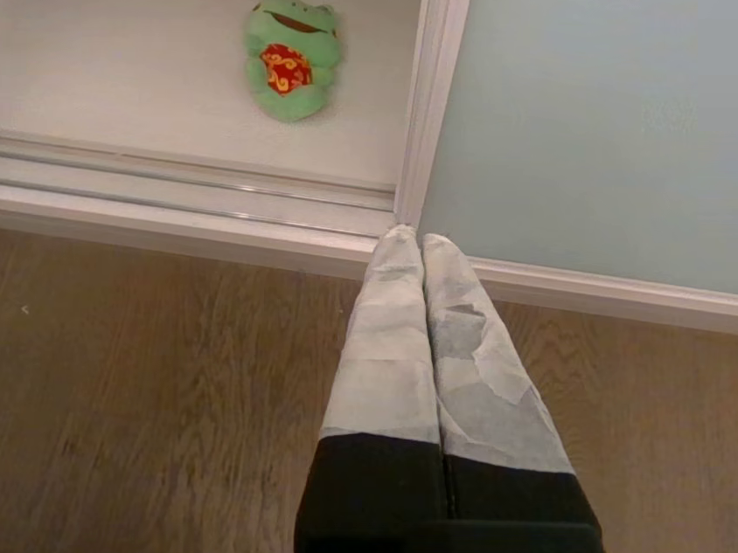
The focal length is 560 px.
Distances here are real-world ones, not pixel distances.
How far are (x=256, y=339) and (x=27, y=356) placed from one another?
281 millimetres

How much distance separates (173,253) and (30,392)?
239mm

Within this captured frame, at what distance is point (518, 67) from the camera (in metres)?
0.41

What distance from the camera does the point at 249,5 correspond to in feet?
2.73

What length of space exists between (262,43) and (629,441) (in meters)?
0.67

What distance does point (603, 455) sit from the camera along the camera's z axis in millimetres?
678

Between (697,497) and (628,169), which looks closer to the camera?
(628,169)

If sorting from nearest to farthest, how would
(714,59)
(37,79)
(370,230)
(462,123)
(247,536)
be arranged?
(714,59) → (462,123) → (247,536) → (370,230) → (37,79)

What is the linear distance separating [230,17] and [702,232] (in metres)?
0.68

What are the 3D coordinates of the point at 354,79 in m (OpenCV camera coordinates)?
(-0.021, -0.273, 0.783)

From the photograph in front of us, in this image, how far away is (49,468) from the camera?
640 mm

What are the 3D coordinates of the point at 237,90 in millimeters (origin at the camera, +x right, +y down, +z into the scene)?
(-179, -253, 768)

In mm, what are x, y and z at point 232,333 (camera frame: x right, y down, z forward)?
(-174, 72, 715)

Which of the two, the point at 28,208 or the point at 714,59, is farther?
the point at 28,208

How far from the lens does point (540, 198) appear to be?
1.806 ft

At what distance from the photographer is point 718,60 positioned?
387mm

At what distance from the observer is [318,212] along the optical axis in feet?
2.34

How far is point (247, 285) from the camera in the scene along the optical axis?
741mm

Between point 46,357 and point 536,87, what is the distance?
2.078 ft

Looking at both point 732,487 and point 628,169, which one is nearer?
point 628,169

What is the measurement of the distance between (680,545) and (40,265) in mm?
857

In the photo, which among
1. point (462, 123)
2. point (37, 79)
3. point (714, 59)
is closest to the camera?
point (714, 59)

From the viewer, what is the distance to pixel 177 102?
0.76 metres
